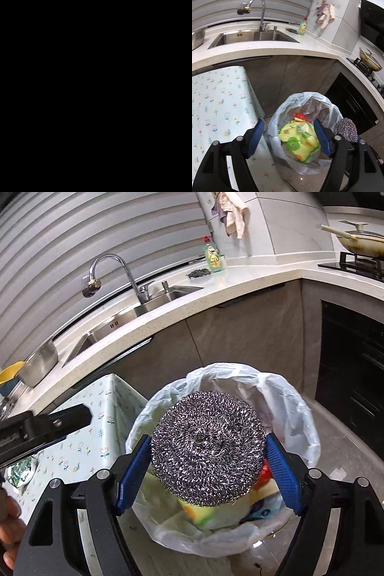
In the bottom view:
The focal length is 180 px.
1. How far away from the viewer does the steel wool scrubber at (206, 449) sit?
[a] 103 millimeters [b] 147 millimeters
a
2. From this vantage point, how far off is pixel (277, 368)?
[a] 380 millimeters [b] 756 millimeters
b
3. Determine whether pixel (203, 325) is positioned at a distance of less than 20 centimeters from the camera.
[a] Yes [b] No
b
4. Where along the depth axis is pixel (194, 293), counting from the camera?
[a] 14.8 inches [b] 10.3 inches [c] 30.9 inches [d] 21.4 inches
d
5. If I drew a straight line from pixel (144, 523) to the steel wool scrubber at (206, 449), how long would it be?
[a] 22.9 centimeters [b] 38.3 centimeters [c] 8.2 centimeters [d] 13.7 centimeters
d
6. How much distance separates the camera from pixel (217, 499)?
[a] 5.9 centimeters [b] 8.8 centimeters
b
